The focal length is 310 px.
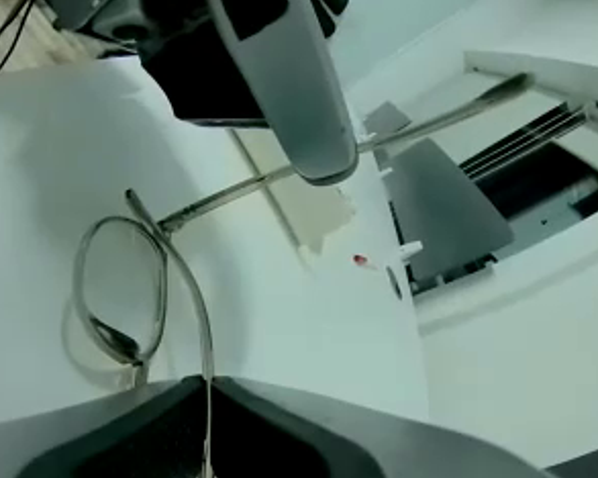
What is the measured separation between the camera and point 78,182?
0.382 feet

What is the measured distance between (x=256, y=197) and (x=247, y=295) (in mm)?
98

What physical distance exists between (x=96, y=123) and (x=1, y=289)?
0.108 metres

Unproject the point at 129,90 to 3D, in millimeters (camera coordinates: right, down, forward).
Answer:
(-110, -103, 174)

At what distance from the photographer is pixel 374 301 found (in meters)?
0.445

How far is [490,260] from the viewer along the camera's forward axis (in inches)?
28.57

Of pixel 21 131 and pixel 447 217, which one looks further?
pixel 447 217

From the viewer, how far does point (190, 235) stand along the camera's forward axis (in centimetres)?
17.2

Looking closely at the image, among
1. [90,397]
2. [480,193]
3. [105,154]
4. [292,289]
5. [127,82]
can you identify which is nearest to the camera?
[90,397]

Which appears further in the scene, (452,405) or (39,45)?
(39,45)

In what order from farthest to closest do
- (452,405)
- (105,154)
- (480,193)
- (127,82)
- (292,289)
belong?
(480,193) > (452,405) > (292,289) > (127,82) > (105,154)

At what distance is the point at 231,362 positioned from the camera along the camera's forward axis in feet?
0.525

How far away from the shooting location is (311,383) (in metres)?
0.221

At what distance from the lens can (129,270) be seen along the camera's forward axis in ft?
0.411

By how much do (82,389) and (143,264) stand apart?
6.4cm

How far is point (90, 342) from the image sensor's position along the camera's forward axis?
0.316ft

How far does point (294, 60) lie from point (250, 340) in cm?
15.0

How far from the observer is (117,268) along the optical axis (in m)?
0.120

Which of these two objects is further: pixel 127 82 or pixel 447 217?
pixel 447 217

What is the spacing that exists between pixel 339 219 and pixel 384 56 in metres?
2.675

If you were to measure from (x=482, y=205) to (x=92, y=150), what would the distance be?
34.27 inches

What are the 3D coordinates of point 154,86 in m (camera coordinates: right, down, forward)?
(-0.105, -0.117, 0.201)

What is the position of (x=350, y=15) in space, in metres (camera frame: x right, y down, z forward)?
(0.505, -1.771, 2.232)
